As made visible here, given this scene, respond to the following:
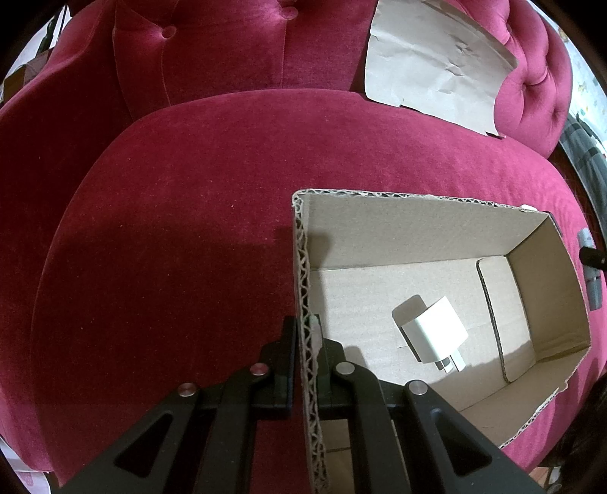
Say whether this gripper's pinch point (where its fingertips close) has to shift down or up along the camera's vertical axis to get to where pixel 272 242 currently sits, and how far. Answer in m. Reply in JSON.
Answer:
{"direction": "up", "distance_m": 0.048}

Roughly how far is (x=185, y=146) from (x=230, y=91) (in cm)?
16.7

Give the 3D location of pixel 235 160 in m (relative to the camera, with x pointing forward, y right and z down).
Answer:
(0.188, -0.057, -0.091)

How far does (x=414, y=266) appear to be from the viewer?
0.483 feet

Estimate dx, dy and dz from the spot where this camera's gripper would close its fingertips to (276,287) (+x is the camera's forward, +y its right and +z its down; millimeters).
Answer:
(8, -14, -20)

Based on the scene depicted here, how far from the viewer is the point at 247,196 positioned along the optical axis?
16.9cm

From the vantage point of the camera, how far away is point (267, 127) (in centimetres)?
21.3

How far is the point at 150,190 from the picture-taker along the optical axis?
171 millimetres

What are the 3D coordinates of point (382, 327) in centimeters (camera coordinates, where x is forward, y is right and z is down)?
(12.9, 5.0, 3.9)

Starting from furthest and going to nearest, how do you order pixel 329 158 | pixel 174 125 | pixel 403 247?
pixel 174 125 > pixel 329 158 > pixel 403 247

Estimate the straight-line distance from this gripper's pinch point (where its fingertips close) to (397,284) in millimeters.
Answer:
68

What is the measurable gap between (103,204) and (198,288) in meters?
0.154

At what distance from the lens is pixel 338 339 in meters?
0.126

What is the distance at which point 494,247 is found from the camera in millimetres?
138

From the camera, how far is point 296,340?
92 mm

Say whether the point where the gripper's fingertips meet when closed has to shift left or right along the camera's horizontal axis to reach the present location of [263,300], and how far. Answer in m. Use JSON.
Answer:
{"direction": "left", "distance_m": 0.021}

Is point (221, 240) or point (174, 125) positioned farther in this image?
point (174, 125)

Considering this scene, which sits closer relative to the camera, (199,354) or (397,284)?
(199,354)

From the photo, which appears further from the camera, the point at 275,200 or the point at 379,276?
the point at 275,200

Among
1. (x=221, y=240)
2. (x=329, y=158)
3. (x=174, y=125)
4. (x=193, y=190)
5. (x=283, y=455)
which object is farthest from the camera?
(x=174, y=125)

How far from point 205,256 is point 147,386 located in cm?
9.5

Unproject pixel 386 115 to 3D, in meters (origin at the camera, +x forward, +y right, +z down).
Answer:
(0.241, 0.112, -0.189)

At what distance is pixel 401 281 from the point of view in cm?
14.2

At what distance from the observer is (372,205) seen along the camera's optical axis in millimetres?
95

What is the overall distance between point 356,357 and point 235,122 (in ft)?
0.836

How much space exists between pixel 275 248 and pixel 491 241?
0.158 meters

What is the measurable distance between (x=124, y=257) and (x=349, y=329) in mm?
170
